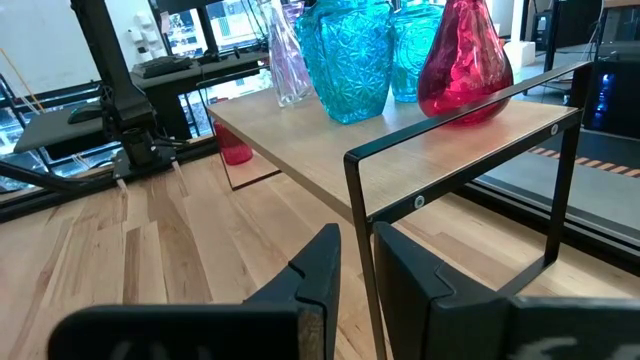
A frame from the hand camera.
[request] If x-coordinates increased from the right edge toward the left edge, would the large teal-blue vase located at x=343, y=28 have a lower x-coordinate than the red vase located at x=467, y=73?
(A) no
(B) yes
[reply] (A)
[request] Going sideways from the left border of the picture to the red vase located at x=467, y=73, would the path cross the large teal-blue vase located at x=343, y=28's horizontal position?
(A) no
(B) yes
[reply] (B)
